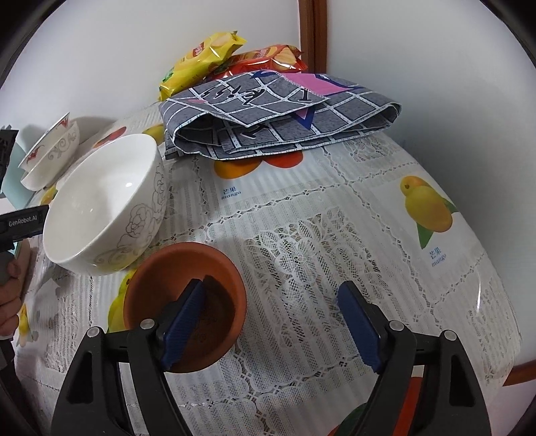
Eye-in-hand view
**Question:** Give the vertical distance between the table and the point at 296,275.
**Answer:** Approx. 0.0 cm.

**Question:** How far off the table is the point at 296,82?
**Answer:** Approx. 3.5 cm.

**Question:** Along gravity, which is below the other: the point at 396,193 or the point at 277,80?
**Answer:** The point at 396,193.

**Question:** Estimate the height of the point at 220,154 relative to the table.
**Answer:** Approx. 2.3 cm.

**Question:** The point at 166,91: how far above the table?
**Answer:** Approx. 4.0 cm.

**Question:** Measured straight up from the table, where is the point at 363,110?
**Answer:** Approx. 2.9 cm.

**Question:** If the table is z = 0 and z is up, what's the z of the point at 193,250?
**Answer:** Approx. 2.6 cm.

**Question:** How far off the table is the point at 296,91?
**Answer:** Approx. 3.0 cm.

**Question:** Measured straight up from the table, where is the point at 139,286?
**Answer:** Approx. 2.7 cm.

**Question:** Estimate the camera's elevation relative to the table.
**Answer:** Approx. 11.9 cm.

